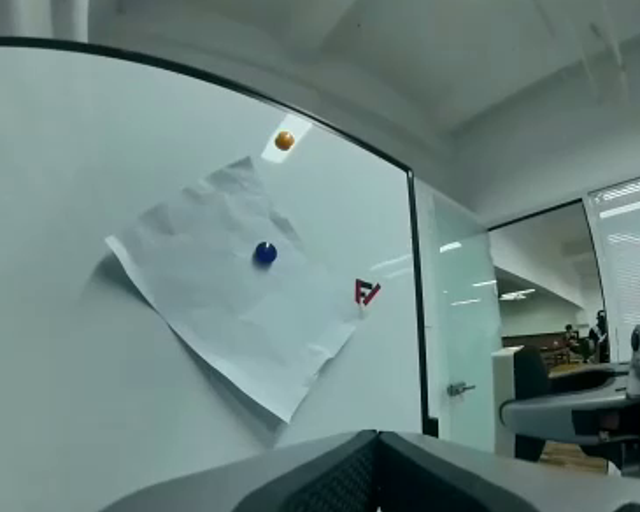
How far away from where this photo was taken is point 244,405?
0.981 feet

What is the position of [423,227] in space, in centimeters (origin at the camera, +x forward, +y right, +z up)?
(178.0, 71.7, 22.1)

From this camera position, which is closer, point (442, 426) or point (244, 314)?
point (244, 314)

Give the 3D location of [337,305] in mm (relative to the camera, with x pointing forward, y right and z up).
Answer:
(401, 26, -76)

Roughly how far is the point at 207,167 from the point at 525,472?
427 mm

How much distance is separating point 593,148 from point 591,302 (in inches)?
51.47

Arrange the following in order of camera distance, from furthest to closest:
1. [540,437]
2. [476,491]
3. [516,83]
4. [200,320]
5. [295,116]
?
1. [516,83]
2. [295,116]
3. [200,320]
4. [540,437]
5. [476,491]

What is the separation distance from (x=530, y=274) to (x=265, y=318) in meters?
2.624

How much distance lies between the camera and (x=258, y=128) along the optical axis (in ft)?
1.398

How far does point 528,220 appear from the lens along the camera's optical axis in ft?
6.520

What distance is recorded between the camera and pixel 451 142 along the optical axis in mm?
2681

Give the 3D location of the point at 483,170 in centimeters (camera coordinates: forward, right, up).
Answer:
(233.7, 158.6, 92.2)

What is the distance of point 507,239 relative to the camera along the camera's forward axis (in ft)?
7.245

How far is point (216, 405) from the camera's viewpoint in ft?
0.932

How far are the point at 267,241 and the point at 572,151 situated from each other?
2.608m

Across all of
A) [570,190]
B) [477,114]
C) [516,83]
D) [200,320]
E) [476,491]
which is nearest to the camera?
[476,491]

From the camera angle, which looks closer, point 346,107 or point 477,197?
point 346,107

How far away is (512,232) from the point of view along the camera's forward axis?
7.115ft

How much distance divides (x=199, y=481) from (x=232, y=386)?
0.268 m

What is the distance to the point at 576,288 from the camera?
1.602 metres

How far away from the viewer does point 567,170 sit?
1.618 metres

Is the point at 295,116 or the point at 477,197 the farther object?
the point at 477,197

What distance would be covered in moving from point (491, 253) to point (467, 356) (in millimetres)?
1183
